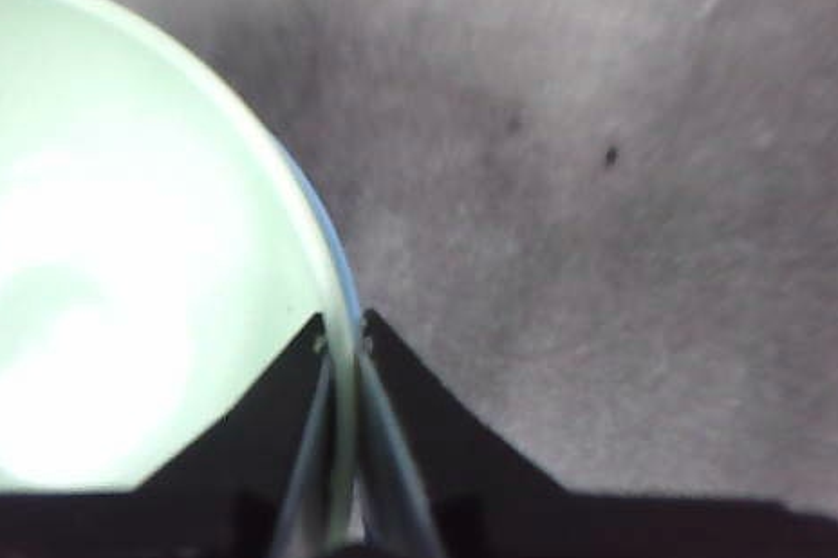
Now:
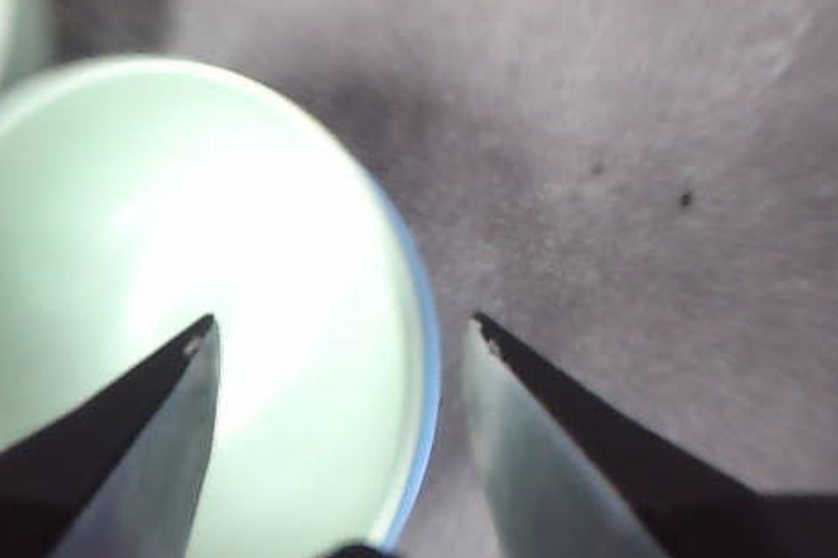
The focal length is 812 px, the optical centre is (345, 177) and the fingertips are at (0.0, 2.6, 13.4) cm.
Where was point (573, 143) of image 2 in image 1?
[486, 97]
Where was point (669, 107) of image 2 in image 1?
[590, 53]
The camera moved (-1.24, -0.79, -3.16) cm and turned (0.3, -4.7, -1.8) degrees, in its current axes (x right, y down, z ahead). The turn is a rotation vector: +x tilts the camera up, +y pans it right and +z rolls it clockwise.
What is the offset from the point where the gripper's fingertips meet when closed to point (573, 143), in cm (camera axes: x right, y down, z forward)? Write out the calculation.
Match in image 1: (486, 97)
Lens distortion: small
With the camera's turn undone = (486, 97) rotated by (-0.3, 4.7, 1.8) degrees = (558, 105)
Shift in y = 105 − 143 = -38 px
Pixels from centre = 105 − 177 = -72 px
Depth = (focal length × move down − pixels from centre × move ahead) / shift = (812 × (-0.79) − (-72) × (-3.16)) / (-38) = (-641.48 − 227.52) / (-38) = -869 / (-38) = 22.9 cm
Right of the camera = (x − centre x) × depth / focal length = (573 − 345) × 22.9 / 812 = 6.4 cm
Down from the camera = (y − centre y) × depth / focal length = (143 − 177) × 22.9 / 812 = -1.0 cm
From the fingertips = (right, down, depth) − fingertips = (6.4, -1.0, 22.9) − (0.0, 2.6, 13.4) = (6.4, -3.6, 9.5) cm
Would closing now pinch that exact spot? no
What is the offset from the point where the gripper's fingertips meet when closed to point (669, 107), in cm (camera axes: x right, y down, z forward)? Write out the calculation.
Match in image 1: (590, 53)
Lens distortion: small
With the camera's turn undone = (590, 53) rotated by (-0.3, 4.7, 1.8) degrees = (668, 63)
Shift in y = 63 − 107 = -44 px
Pixels from centre = 63 − 177 = -114 px
Depth = (focal length × move down − pixels from centre × move ahead) / shift = (812 × (-0.79) − (-114) × (-3.16)) / (-44) = (-641.48 − 360.24) / (-44) = -1001.72 / (-44) = 22.8 cm
Right of the camera = (x − centre x) × depth / focal length = (669 − 345) × 22.8 / 812 = 9.1 cm
Down from the camera = (y − centre y) × depth / focal length = (107 − 177) × 22.8 / 812 = -2.0 cm
From the fingertips = (right, down, depth) − fingertips = (9.1, -2.0, 22.8) − (0.0, 2.6, 13.4) = (9.1, -4.6, 9.4) cm
Would closing now pinch that exact spot? no
